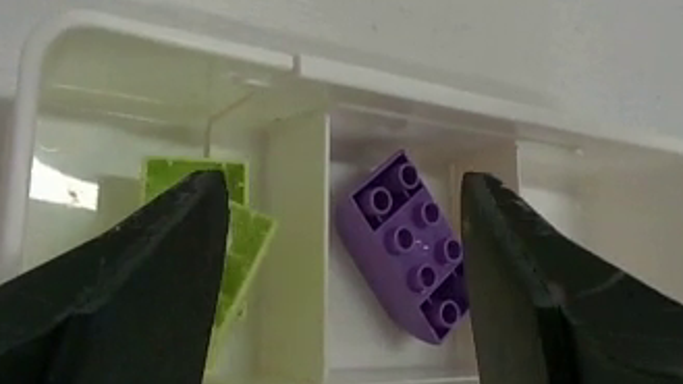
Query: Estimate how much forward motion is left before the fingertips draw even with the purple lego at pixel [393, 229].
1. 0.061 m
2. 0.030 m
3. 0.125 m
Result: 1
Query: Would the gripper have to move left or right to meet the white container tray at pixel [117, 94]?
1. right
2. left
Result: 2
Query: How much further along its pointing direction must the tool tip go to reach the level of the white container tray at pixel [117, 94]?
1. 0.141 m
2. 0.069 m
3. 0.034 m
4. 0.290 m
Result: 2
